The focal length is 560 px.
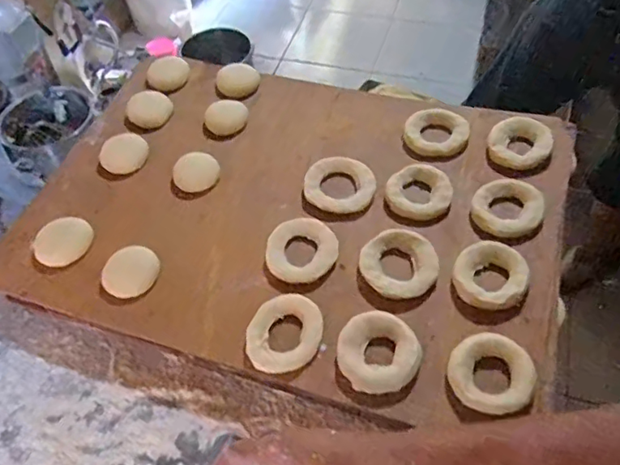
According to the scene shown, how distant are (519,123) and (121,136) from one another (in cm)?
49.9

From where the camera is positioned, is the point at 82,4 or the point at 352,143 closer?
the point at 352,143

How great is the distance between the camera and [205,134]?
0.731m

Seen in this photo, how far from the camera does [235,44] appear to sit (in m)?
2.213

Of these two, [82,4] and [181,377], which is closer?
[181,377]

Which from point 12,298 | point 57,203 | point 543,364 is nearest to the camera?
point 543,364

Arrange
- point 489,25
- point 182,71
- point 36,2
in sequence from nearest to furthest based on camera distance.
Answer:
point 182,71 → point 489,25 → point 36,2

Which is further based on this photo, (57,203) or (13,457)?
(57,203)

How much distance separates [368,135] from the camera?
2.328 feet

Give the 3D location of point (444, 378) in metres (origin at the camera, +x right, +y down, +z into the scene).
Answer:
(0.122, 0.132, 0.505)

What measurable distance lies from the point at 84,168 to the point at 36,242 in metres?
0.121

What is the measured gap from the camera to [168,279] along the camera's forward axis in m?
0.623

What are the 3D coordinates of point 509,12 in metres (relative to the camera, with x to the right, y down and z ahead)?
(0.428, -0.472, 1.197)

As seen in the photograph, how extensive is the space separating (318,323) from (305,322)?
0.048 ft

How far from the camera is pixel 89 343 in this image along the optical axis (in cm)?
61.0

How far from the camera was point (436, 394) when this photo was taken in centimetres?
50.2

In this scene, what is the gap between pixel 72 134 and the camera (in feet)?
6.198

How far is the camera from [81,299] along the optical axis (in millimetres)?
621

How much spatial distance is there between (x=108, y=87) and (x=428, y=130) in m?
1.800

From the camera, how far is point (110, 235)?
2.140 ft

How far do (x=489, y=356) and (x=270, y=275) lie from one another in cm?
23.0

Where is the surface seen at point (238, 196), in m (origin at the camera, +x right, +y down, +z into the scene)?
(-0.087, -0.044, 0.679)

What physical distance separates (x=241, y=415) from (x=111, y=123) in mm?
440
